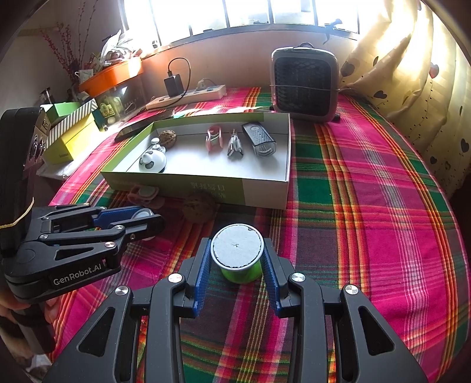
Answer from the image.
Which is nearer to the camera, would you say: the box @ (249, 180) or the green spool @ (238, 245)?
the green spool
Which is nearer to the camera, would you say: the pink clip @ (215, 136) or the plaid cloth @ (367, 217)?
the plaid cloth
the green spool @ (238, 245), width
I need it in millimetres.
31 mm
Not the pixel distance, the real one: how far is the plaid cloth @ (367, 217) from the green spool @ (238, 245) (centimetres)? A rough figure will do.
13 cm
